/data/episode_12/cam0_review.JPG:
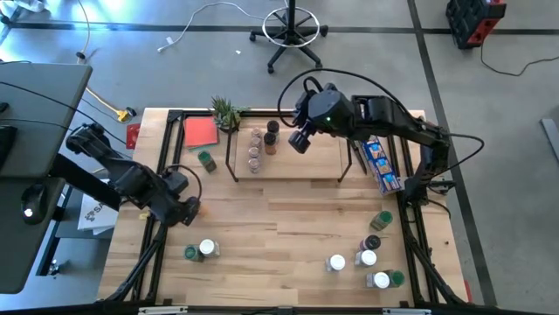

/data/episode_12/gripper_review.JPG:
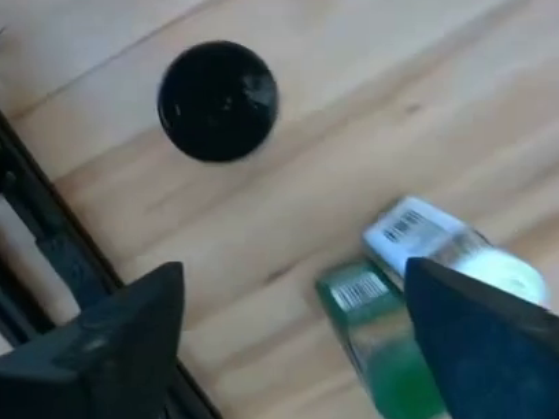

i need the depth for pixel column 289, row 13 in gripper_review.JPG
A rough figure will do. About 26cm
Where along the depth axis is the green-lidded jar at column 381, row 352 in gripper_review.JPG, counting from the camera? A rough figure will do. About 22cm
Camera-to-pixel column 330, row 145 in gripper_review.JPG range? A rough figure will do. About 29cm
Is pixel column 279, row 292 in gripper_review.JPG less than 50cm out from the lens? Yes
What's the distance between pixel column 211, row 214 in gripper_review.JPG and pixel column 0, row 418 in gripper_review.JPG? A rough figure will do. About 25cm
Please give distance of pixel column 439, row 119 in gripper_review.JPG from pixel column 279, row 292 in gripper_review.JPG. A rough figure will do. About 16cm
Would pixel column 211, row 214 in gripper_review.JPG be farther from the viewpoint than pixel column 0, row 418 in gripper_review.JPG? Yes
